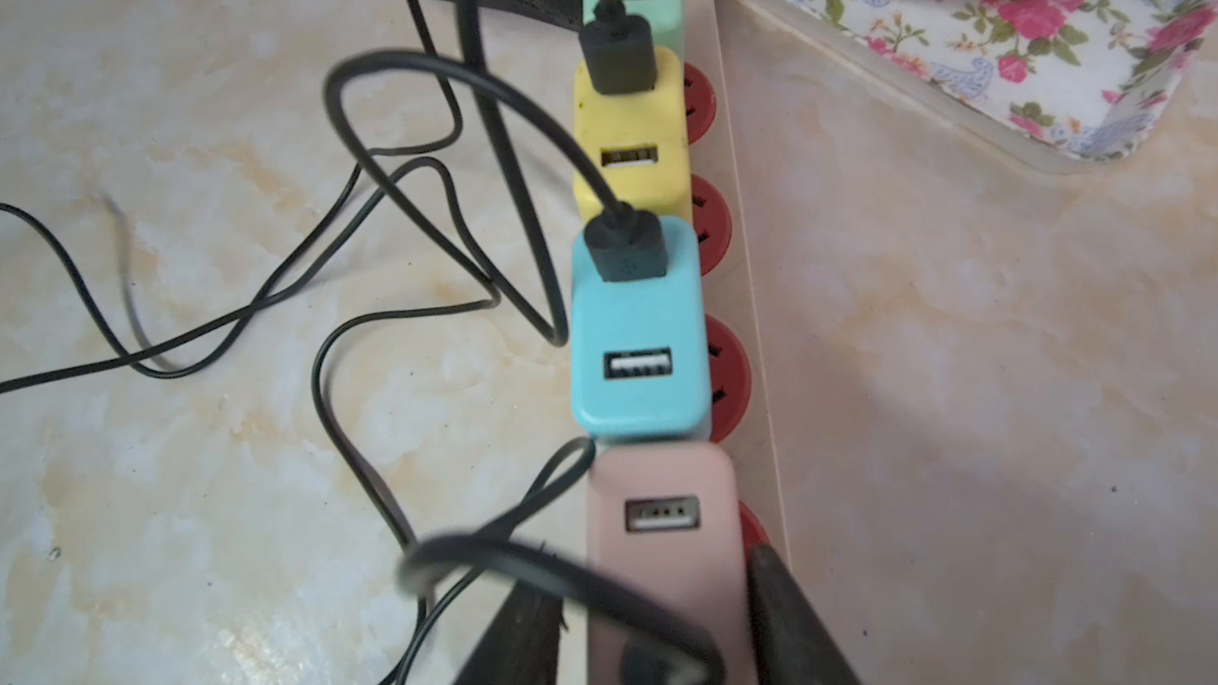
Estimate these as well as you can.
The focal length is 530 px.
The real-world width of the black plug at (621, 233) is close to 1.4 centimetres.
Between the floral tray and the black plug at (621, 233), the one closer to the camera is the black plug.
The z-distance from the camera to the pink charger is 8.6 centimetres.
